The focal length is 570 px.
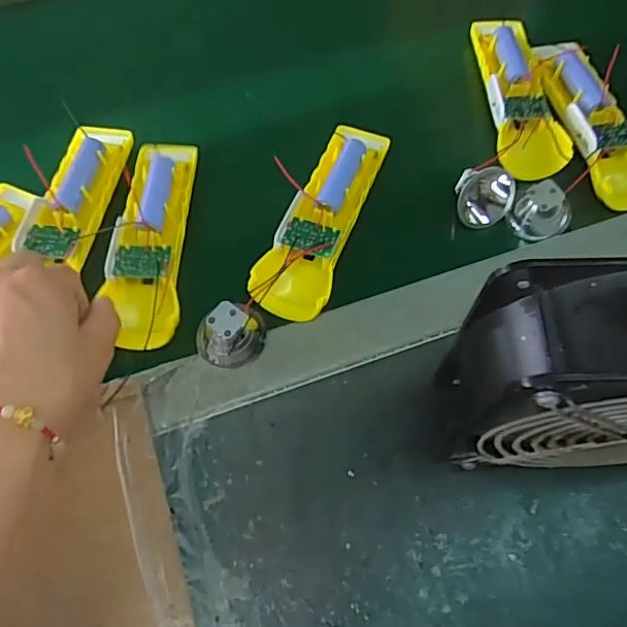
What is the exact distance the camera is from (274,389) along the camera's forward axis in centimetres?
35.1

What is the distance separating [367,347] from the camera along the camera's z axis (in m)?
0.361

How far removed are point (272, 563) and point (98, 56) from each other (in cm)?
52.1

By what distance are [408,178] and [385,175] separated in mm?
22

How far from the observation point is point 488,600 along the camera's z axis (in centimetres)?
30.1

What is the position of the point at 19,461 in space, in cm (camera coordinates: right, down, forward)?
(-12.4, 6.2, 24.2)

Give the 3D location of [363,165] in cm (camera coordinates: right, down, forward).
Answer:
(3.5, -10.5, 40.8)

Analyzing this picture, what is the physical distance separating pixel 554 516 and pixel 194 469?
0.204m

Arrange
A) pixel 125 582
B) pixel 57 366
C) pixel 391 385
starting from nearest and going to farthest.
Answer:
pixel 57 366
pixel 125 582
pixel 391 385

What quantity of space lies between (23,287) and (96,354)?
48 millimetres

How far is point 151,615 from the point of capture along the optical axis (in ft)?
0.962

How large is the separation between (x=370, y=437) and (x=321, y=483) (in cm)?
3.9

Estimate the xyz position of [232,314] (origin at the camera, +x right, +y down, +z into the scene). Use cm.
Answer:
(-4.8, 0.0, 34.3)

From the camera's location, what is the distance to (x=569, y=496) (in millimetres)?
323

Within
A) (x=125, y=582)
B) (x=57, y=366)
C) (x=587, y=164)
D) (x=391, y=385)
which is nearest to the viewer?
(x=57, y=366)

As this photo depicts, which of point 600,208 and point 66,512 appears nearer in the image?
point 66,512

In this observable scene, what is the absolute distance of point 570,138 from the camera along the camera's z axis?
0.396m

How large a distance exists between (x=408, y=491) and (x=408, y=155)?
0.282m

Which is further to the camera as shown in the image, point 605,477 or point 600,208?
point 600,208

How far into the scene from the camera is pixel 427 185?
466 millimetres

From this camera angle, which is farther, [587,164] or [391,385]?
[587,164]

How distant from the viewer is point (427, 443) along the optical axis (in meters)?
0.331

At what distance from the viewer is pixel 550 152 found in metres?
0.391
